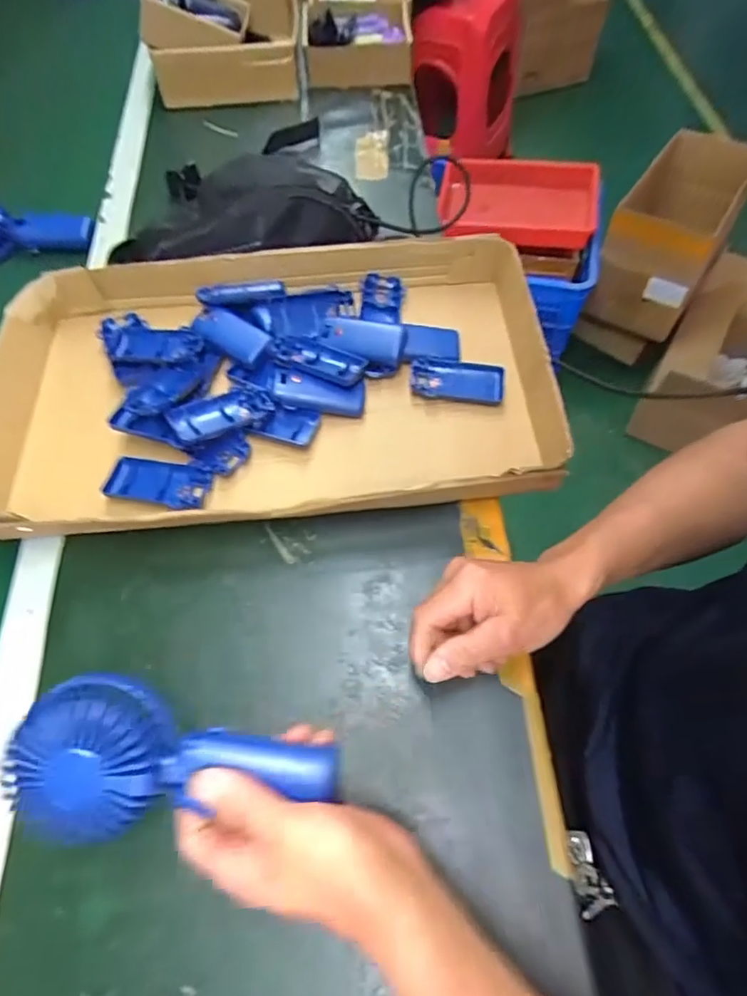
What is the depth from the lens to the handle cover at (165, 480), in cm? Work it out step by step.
Opposite edges: (109, 476), (210, 491)
Real size parallel to the image plane ≈ 9.5 cm
Apparent size = √((210 − 109)² + (491 − 476)²) = 102 px
Focal length ≈ 550 px
Distance from the camera = focal length × real size ÷ apparent size = 550 × 9.5 ÷ 102 = 51.2 cm
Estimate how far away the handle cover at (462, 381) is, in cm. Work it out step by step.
Opposite edges: (410, 377), (504, 387)
Real size parallel to the image plane ≈ 9.5 cm
Apparent size = √((504 − 410)² + (387 − 377)²) = 95 px
Distance from the camera = focal length × real size ÷ apparent size = 550 × 9.5 ÷ 95 = 55.0 cm
